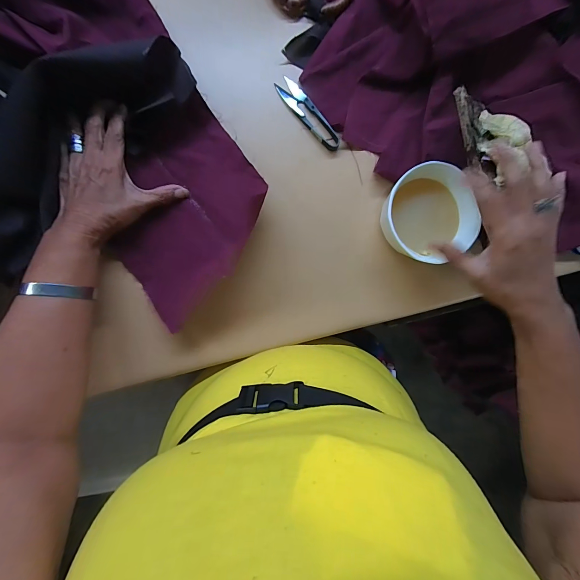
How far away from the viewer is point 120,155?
1.007ft

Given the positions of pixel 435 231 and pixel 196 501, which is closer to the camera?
pixel 196 501

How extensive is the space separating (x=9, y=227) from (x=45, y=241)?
45 millimetres

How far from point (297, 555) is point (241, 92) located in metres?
0.396

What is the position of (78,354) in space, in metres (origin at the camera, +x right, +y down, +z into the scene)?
(-0.177, 0.053, 0.268)

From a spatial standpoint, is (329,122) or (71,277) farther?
(329,122)

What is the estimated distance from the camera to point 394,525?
15.5cm

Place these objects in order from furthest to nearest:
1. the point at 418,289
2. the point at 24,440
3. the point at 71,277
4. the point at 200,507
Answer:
1. the point at 418,289
2. the point at 71,277
3. the point at 24,440
4. the point at 200,507

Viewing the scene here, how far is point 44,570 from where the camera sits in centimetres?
19.2

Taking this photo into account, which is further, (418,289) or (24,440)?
(418,289)

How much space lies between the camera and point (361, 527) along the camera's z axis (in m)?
0.156

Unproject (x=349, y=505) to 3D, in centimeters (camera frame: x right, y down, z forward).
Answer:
(3.2, 11.3, 16.3)

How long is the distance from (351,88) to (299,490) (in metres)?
0.389

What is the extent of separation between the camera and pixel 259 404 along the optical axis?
258 millimetres

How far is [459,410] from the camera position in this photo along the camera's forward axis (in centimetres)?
116.1

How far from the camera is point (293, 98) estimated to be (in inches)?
13.21

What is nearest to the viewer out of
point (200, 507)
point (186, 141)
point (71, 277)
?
point (200, 507)

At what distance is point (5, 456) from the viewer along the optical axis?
8.36 inches

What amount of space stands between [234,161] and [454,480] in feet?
1.087

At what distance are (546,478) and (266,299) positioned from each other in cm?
30.8

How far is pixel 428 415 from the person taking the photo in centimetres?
126.9

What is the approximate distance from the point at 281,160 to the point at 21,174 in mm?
251

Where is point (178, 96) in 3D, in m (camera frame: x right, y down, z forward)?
(-0.110, -0.194, 0.297)
